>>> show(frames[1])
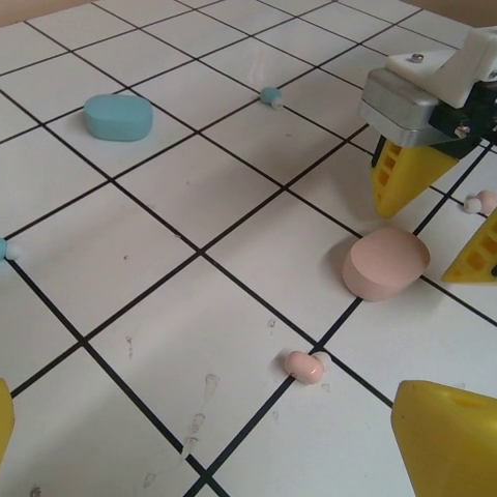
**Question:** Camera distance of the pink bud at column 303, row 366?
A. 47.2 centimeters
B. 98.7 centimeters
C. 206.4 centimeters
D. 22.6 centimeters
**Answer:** D

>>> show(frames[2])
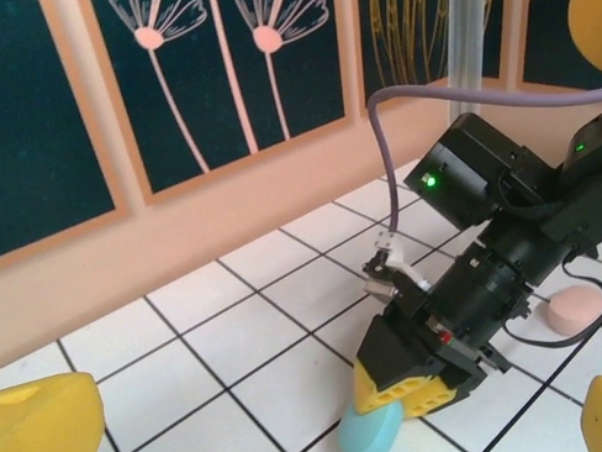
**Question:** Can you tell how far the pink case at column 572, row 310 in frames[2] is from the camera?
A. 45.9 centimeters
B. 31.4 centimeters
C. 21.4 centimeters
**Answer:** A

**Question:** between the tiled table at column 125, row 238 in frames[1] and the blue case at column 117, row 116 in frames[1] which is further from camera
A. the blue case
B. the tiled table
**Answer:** A

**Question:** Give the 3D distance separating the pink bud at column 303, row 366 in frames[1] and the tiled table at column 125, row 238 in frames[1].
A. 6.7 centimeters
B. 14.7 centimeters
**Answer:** B

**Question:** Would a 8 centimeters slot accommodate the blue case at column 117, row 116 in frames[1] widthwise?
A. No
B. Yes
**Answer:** B

